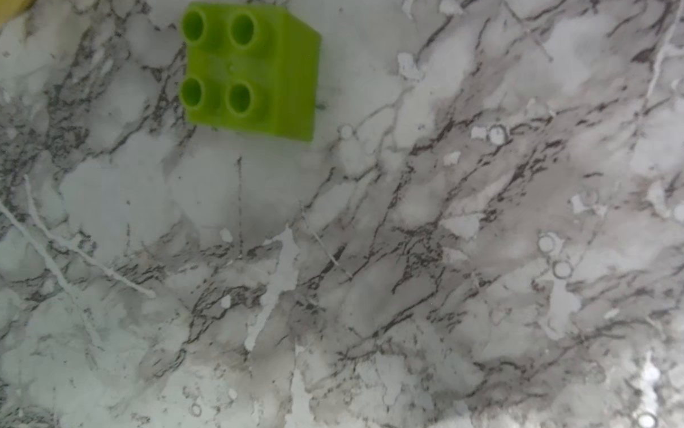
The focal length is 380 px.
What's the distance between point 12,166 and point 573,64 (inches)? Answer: 8.4in
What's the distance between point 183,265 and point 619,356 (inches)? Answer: 5.8in
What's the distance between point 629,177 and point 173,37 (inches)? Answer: 5.7in
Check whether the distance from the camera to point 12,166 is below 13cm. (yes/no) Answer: No
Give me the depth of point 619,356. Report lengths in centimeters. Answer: 8.8cm
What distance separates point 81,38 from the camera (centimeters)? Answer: 16.2cm
